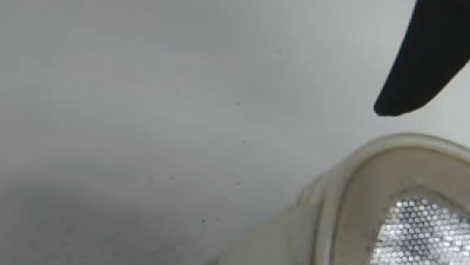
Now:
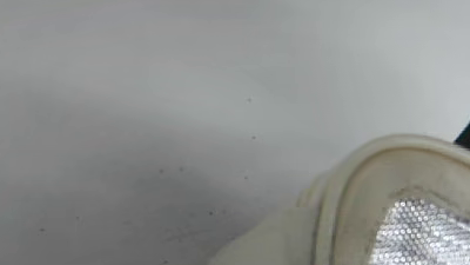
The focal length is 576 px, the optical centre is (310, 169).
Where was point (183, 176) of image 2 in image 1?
[176, 184]
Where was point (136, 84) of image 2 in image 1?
[126, 92]
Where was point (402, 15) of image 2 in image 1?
[395, 12]
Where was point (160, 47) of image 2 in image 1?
[149, 54]
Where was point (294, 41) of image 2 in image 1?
[285, 43]
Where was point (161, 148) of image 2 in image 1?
[153, 158]
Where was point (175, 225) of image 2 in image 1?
[169, 235]
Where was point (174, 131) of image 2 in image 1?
[165, 139]
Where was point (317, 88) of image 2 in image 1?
[310, 90]
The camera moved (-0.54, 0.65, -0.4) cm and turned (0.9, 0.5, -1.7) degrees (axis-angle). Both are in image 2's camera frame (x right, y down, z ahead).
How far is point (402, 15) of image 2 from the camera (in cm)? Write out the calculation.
Same point in image 1: (395, 12)
Lens distortion: small
Without the rotation = (395, 12) rotated by (-0.9, -0.5, 1.7) degrees = (394, 24)
Shift in y = 24 - 15 = 9 px, too small to triangulate
Depth by eye: about 33.2 cm
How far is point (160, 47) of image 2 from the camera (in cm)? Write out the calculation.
Same point in image 1: (149, 54)
Lens distortion: small
Without the rotation = (149, 54) rotated by (-0.9, -0.5, 1.7) degrees = (147, 58)
Shift in x = 147 - 160 = -13 px
Pixels from centre = 147 - 310 = -163 px
Depth = (focal length * move right - pixels from centre * move ahead) / shift = (576 * (-0.54) - (-163) * (-0.4)) / (-13) = (-311.04 - 65.2) / (-13) = -376.24 / (-13) = 28.9 cm
